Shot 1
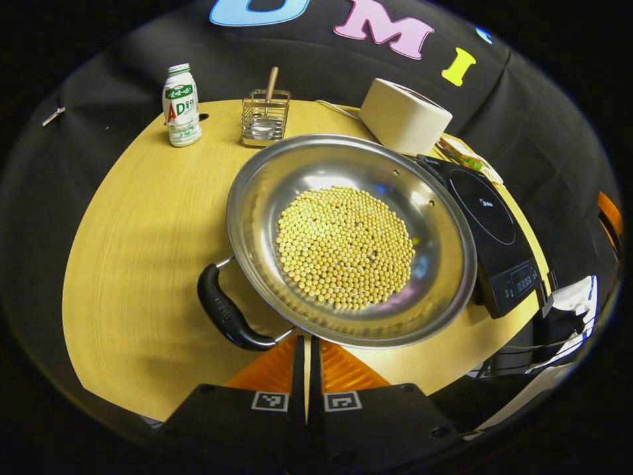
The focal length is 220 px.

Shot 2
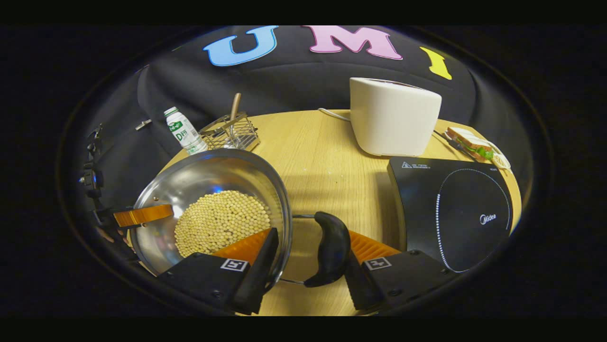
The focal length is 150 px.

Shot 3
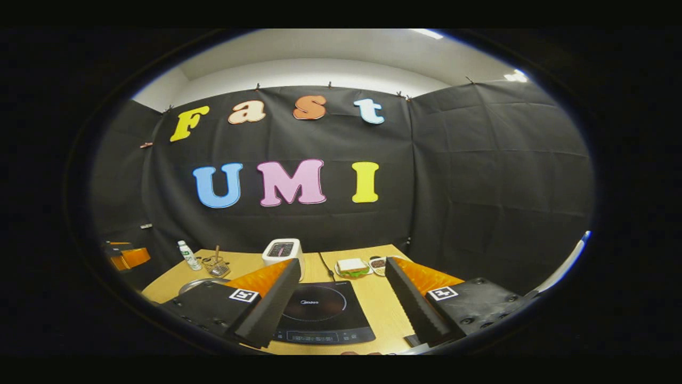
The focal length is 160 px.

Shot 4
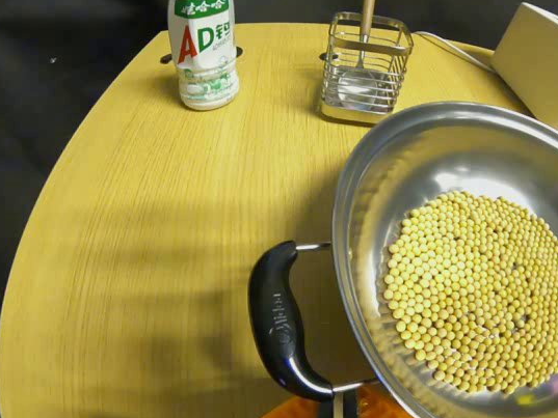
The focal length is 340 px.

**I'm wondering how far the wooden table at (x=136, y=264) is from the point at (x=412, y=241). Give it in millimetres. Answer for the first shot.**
~345 mm

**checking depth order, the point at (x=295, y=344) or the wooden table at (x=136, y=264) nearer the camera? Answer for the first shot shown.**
the point at (x=295, y=344)

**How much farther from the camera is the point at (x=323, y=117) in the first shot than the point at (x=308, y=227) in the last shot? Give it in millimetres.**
246 mm

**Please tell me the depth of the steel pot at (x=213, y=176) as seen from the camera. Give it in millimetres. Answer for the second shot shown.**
~211 mm

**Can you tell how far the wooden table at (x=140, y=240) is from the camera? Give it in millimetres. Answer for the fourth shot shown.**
~238 mm

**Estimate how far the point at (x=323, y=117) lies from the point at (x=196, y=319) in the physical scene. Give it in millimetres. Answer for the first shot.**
~579 mm

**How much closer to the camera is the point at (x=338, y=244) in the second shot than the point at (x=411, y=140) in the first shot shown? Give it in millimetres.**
278 mm

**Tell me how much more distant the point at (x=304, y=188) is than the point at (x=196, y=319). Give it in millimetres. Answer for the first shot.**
~89 mm

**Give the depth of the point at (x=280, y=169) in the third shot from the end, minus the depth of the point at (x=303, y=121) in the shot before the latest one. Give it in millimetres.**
-586 mm

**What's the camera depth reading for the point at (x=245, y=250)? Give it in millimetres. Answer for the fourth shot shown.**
~233 mm

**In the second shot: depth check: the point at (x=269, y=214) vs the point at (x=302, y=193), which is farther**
the point at (x=302, y=193)

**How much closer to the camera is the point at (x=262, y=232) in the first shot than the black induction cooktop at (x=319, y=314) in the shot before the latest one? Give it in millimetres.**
114 mm

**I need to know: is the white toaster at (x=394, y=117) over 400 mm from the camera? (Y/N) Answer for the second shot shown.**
N

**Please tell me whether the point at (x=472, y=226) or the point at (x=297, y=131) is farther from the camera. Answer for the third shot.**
the point at (x=297, y=131)

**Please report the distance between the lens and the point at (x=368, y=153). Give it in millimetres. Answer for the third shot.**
~952 mm

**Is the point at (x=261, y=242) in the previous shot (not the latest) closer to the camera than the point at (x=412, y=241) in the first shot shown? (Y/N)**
N

